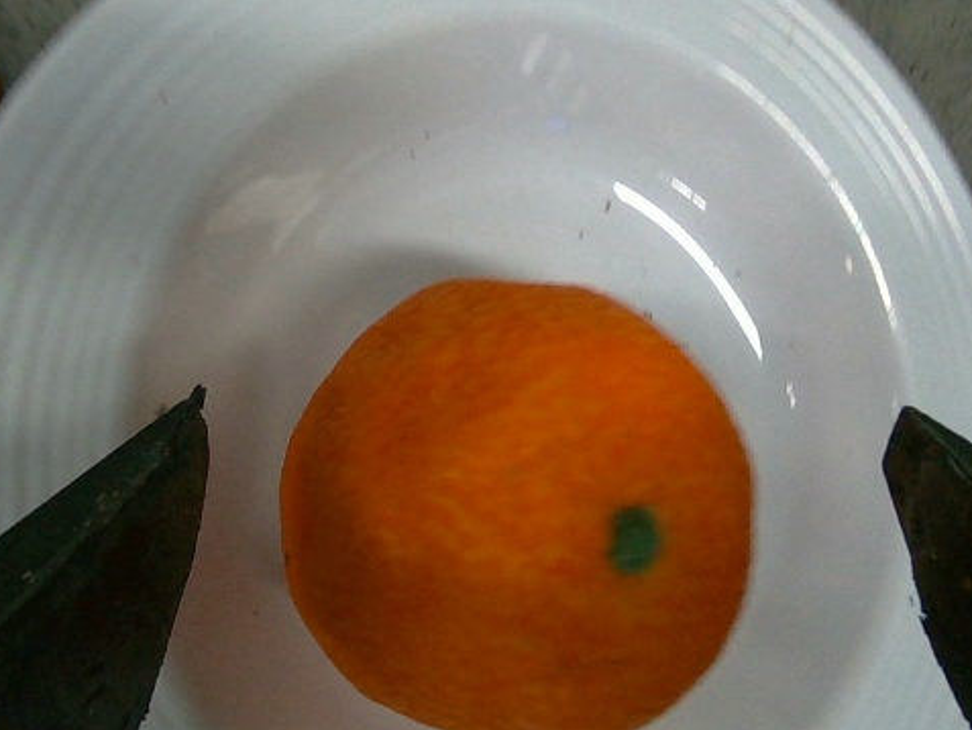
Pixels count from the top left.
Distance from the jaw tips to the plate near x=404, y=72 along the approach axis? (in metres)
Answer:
0.075 m
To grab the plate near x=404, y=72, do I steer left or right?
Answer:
left
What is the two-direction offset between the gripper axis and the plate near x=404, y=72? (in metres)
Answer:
0.021 m left, 0.025 m up
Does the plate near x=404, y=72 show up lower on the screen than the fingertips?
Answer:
no
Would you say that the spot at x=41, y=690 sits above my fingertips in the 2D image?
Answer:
no
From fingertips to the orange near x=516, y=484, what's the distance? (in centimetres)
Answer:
0.9 cm
